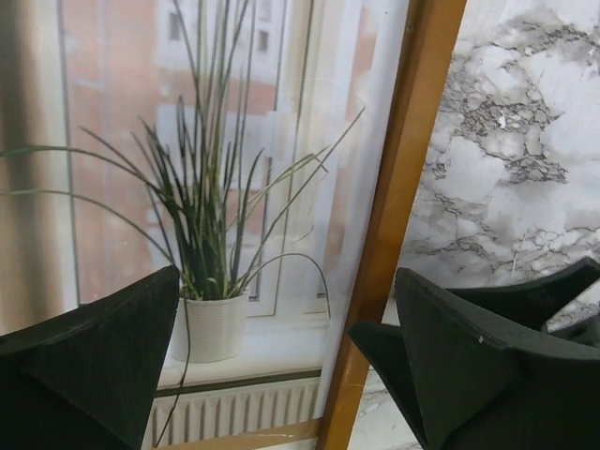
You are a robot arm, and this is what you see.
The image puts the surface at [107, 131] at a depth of 7 inches.
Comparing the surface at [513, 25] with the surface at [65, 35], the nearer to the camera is the surface at [65, 35].
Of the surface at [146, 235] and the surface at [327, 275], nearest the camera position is the surface at [146, 235].
